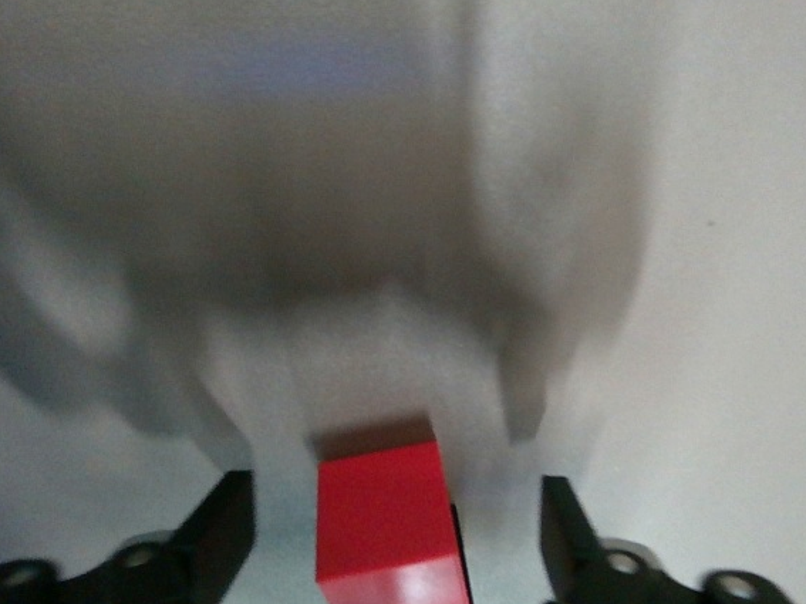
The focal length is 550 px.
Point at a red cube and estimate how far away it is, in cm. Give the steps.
Position in the image: (391, 577)
Endpoints: (317, 555), (453, 528)
Apparent span = sqrt((453 - 317)**2 + (555 - 528)**2) = 139 px
Real span ~ 3.2 cm
Distance = focal length * real span / apparent span = 550 * 3.2 / 139 = 12.7 cm
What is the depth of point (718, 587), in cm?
9.9
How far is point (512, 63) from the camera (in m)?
0.09
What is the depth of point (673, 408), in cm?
15.5
